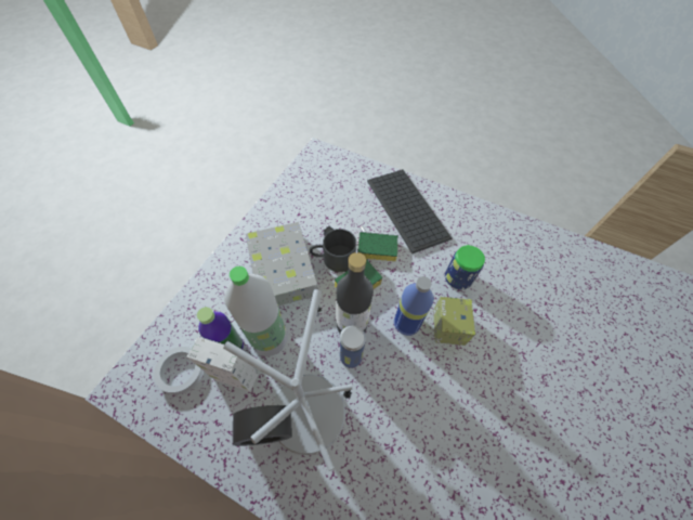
Input: Camera-to-box at pixel x=222, y=364 range?
a. 64.4 cm b. 40.2 cm c. 25.1 cm
Output: a
Input: Find which of pixel x=406, y=488 and pixel x=369, y=176 lies farther from the camera.
a. pixel x=369, y=176 b. pixel x=406, y=488
Output: a
Input: How far into the scene is pixel x=434, y=115, counting from the camera?
a. 149.6 cm b. 238.0 cm
Output: b
Input: please estimate depth for pixel x=492, y=170
a. 100.0 cm b. 22.6 cm c. 47.5 cm d. 210.5 cm
Output: d
Input: Where along the depth axis is pixel x=237, y=231, counting from the camera?
a. 101.8 cm b. 34.0 cm c. 58.8 cm
Output: a
Input: Depth to pixel x=299, y=230, please.
a. 55.3 cm b. 94.8 cm
Output: b
Input: Pixel x=465, y=234 closer than 50 cm to the lens?
a. Yes b. No
Output: b
Input: How much distance lies between the box at pixel x=222, y=364 and pixel x=369, y=176, point to point?
a. 148.6 cm b. 37.8 cm c. 74.9 cm d. 294.7 cm
Output: c
